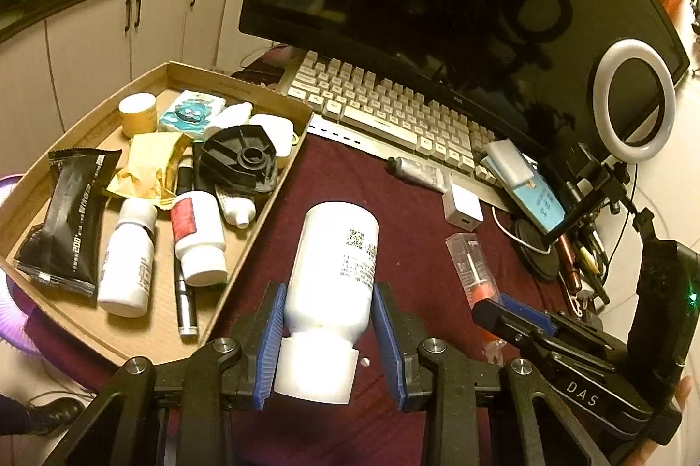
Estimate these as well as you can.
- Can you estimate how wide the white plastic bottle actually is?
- 3 cm
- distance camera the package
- 19 cm
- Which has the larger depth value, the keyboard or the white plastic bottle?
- the keyboard
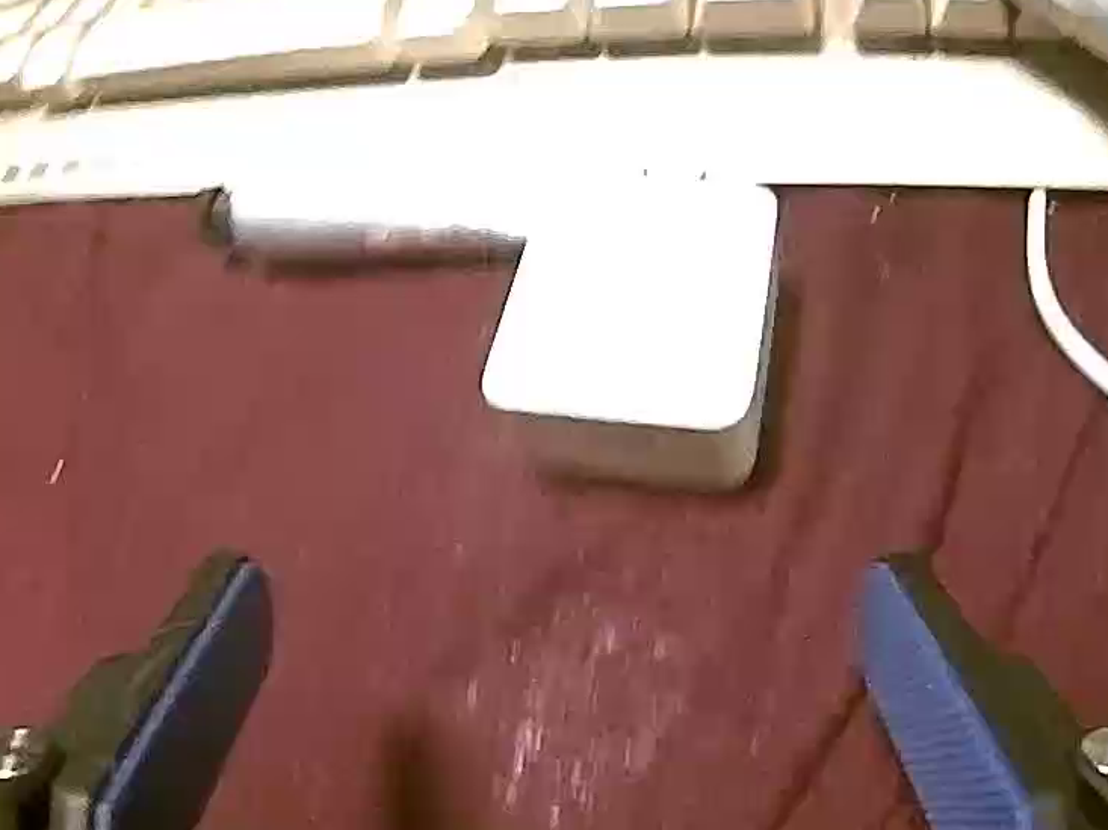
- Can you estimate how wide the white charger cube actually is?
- 5 cm
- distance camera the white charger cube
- 15 cm
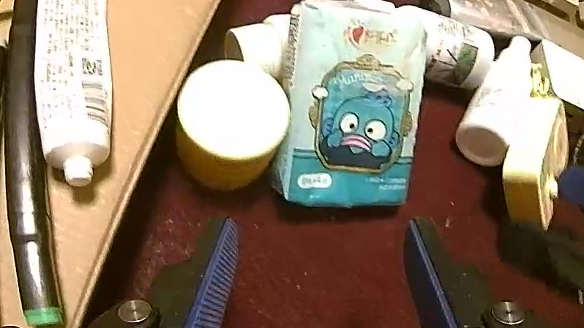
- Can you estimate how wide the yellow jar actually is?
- 4 cm
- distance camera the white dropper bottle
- 21 cm
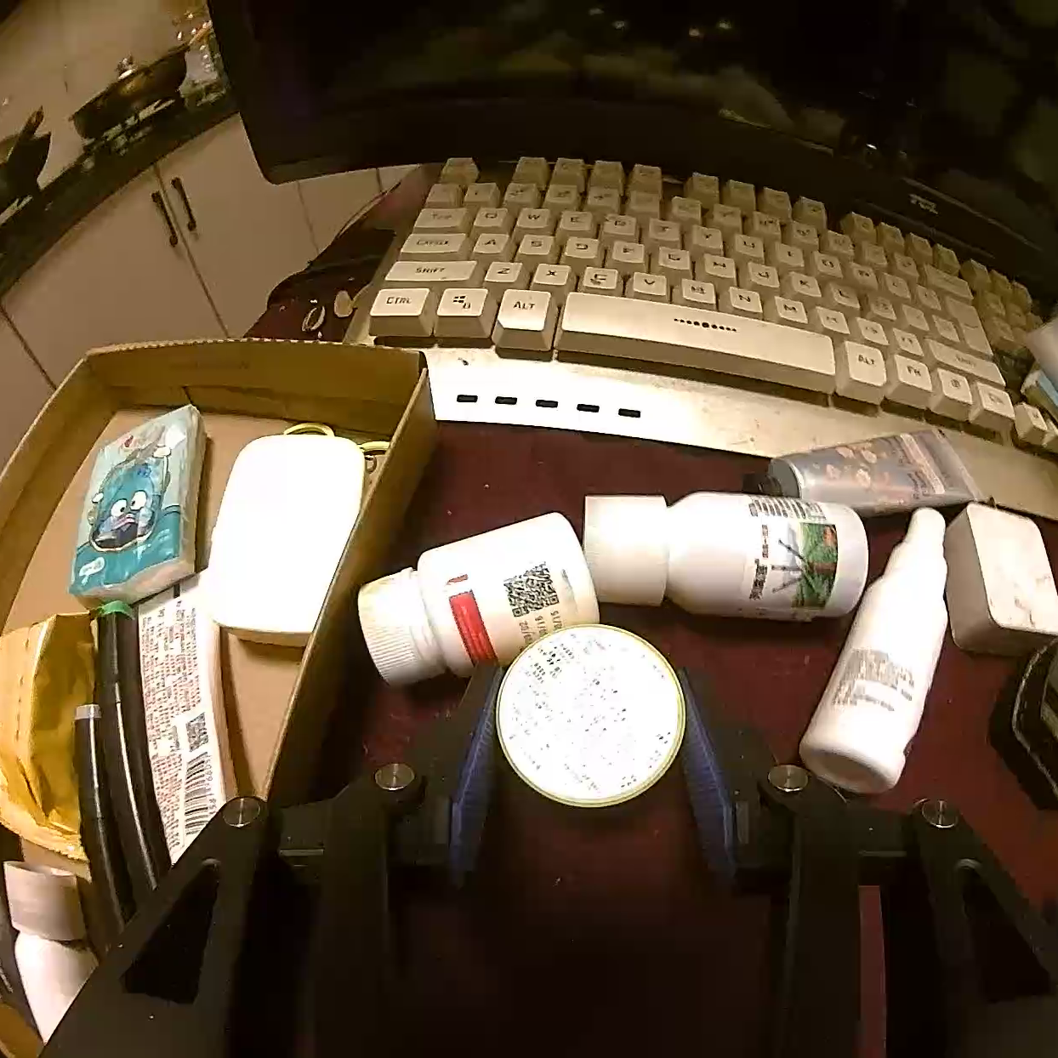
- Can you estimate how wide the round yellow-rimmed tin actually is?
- 4 cm
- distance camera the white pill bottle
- 12 cm
